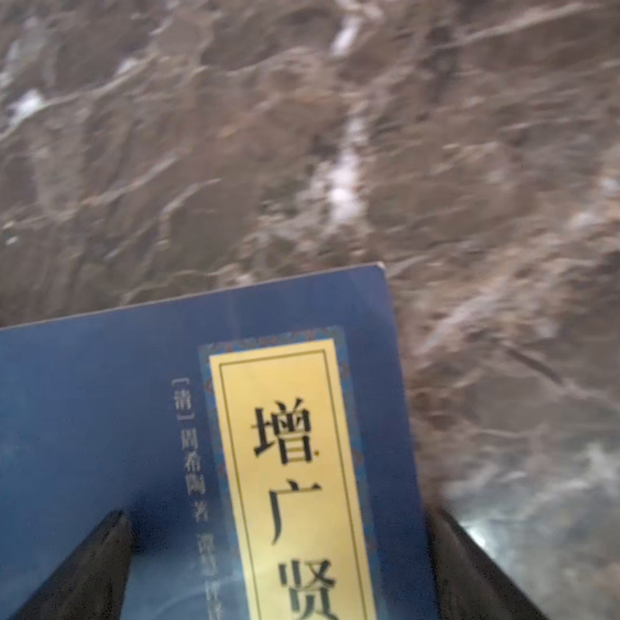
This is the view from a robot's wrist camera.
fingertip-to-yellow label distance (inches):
0.4
